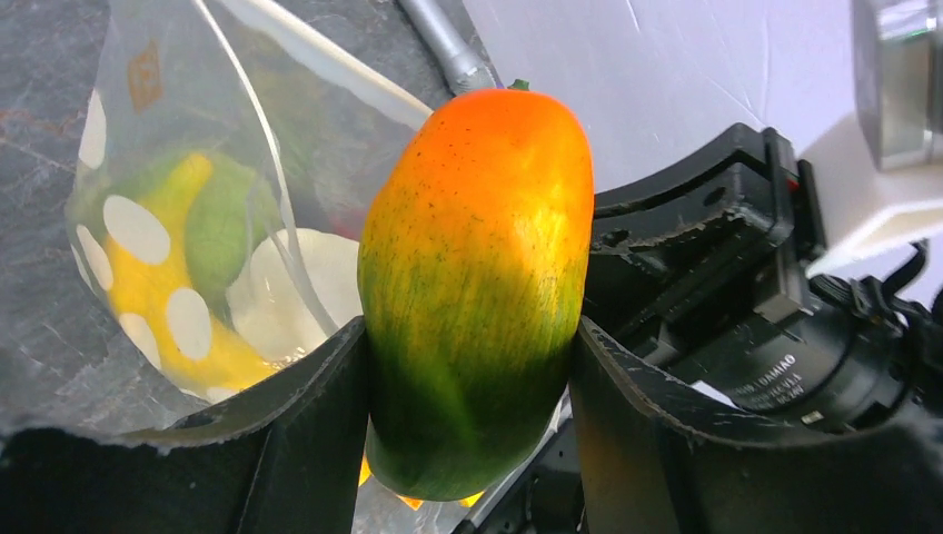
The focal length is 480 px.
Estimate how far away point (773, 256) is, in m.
0.131
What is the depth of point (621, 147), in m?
0.591
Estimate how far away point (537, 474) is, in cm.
46.5
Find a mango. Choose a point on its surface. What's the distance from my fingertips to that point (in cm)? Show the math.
Where the fingertips would meet: pixel (472, 328), depth ≈ 14.9 cm
Mango: pixel (478, 267), depth ≈ 10.7 cm
Forward = object depth - fingertip depth = 10.7 - 14.9 = -4.2 cm
Right of the fingertips ≈ 0.2 cm
Down from the fingertips ≈ -1.9 cm
Distance = √(forward² + right² + down²) = √((-4.2)² + 0.2² + (-1.9)²) = 4.6 cm
